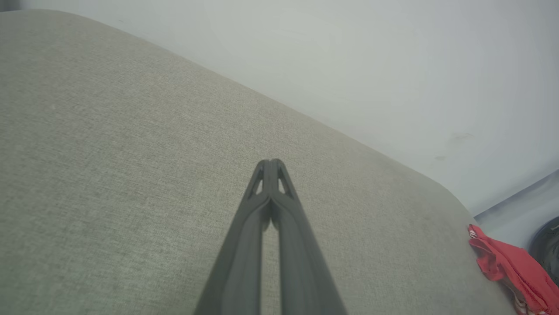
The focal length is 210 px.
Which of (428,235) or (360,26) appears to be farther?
(360,26)

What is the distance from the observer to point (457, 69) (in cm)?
59.5

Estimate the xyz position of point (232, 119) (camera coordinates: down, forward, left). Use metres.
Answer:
(-0.045, 0.322, 0.068)

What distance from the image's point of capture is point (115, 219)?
0.529ft

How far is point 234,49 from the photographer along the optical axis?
584mm

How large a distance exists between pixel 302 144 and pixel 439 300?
11.16 inches

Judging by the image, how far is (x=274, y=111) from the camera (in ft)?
1.34

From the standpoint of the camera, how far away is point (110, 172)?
0.603 ft

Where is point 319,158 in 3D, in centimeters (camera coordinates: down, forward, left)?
(1.5, 35.6, -6.8)

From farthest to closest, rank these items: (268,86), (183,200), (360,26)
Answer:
(268,86) → (360,26) → (183,200)

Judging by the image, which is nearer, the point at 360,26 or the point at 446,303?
the point at 446,303

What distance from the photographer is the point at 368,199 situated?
0.34 meters

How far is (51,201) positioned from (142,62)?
0.25 meters

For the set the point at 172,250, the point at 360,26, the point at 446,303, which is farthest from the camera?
the point at 360,26

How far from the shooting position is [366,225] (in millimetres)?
291

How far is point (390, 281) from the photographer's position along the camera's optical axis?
0.25 meters

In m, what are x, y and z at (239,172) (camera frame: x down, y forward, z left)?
(0.027, 0.251, 0.045)

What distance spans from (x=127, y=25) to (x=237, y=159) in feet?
1.87

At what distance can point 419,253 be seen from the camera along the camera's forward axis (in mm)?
306

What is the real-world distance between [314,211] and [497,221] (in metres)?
1.12

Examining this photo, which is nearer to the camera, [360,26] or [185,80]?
[185,80]

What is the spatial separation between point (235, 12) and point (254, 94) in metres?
0.26

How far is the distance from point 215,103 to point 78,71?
16.7 centimetres
